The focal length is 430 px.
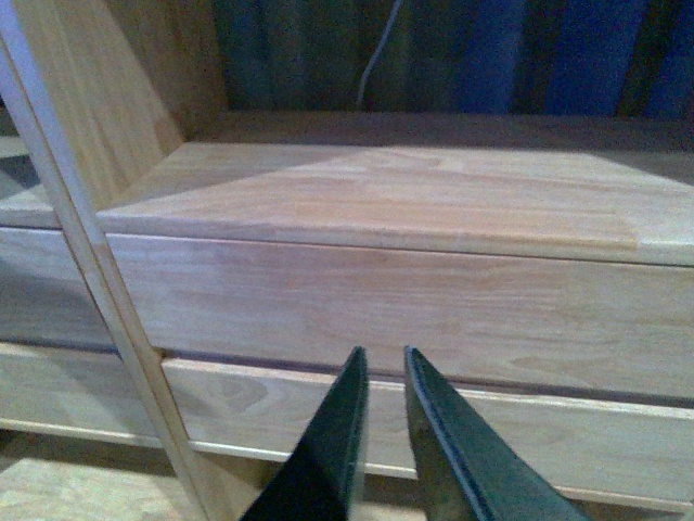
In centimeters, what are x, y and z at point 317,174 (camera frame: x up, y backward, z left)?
(8.6, -40.6, 2.8)

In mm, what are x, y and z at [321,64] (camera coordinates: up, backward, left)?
(295, -630, 38)

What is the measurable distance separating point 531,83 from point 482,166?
0.29m

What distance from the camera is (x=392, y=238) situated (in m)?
0.32

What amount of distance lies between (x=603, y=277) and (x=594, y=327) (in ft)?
0.16

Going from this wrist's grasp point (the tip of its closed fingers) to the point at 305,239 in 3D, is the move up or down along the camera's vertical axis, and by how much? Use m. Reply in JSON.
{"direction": "up", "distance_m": 0.042}

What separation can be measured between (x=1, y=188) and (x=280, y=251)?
27.6cm

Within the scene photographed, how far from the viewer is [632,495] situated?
0.46 metres

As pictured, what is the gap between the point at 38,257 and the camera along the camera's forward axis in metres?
0.39

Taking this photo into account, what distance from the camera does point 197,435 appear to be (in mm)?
518

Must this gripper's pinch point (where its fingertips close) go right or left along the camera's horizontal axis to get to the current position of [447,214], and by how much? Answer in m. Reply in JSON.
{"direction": "right", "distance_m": 0.068}

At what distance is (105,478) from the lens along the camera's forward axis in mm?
978

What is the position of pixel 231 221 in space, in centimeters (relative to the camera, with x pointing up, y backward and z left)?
(3.4, -33.0, 8.9)

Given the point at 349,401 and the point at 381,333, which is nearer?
the point at 349,401

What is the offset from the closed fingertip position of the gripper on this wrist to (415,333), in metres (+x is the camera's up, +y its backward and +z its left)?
(-0.035, -0.265, -0.050)

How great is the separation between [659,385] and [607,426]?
0.07 m

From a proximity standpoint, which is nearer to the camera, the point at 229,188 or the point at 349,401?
the point at 349,401

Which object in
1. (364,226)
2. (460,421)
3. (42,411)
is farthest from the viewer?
(42,411)

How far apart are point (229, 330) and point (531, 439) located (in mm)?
316

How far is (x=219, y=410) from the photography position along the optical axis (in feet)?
1.57

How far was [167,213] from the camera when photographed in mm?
343

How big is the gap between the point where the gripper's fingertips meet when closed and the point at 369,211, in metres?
0.24

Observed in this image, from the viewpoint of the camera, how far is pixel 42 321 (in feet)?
1.45

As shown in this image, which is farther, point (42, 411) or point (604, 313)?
point (42, 411)

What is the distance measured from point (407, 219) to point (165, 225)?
0.621 ft

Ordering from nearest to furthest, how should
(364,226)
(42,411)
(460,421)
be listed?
(460,421) → (364,226) → (42,411)

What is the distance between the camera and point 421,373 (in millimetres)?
85
